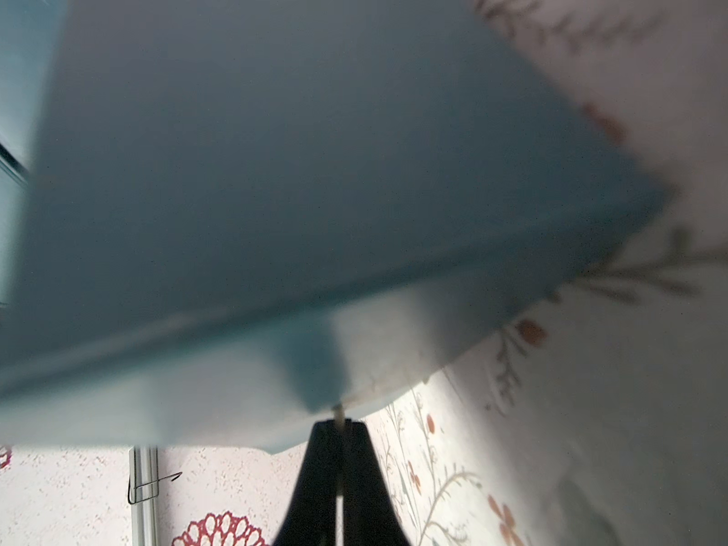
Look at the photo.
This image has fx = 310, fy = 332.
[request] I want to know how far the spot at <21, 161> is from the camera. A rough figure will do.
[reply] 13 centimeters
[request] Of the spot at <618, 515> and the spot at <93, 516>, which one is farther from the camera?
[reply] the spot at <93, 516>
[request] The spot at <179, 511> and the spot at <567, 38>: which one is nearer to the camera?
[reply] the spot at <567, 38>
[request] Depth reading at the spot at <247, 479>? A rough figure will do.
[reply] 58 centimeters
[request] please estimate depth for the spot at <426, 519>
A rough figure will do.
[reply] 16 centimeters
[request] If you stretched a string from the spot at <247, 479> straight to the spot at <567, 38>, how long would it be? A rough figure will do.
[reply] 72 centimeters
